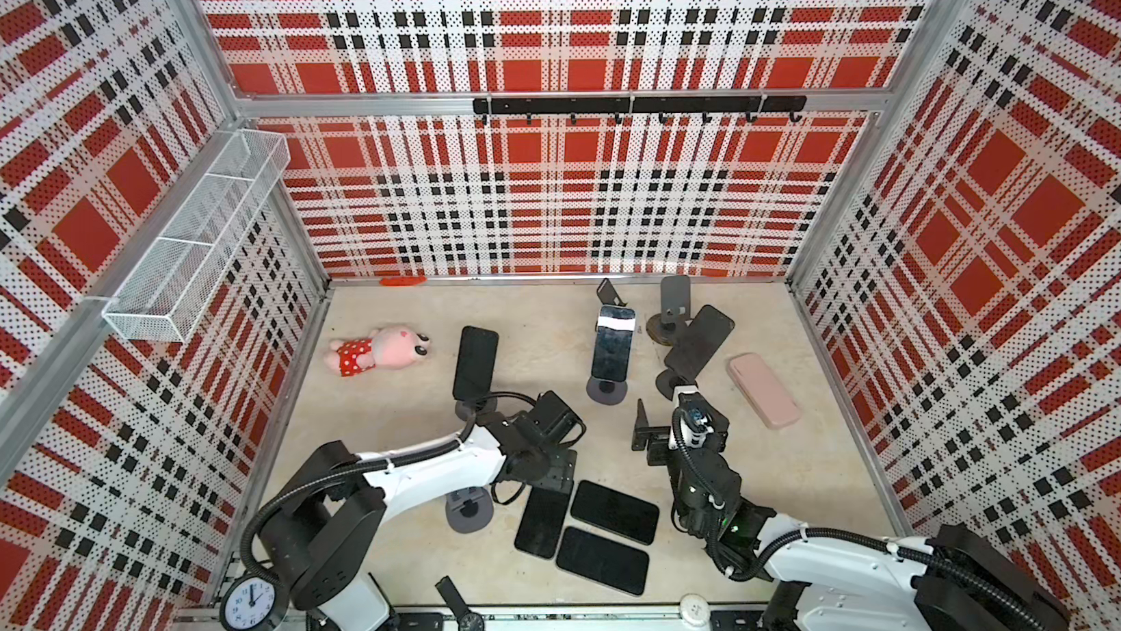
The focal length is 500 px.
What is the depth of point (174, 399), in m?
0.78
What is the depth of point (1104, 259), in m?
0.59
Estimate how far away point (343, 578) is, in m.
0.47
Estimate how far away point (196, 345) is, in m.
0.83
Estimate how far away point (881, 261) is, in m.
0.97
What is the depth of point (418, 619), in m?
0.77
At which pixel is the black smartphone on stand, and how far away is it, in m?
(620, 565), 0.819 m
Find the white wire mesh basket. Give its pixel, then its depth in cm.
(163, 297), 69.3 cm
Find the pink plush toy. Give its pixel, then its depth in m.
(390, 346), 1.001 m
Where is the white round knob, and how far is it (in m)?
(695, 610), 0.766 m
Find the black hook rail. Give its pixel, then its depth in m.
(661, 105), 0.895 m
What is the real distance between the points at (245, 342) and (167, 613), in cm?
45.7
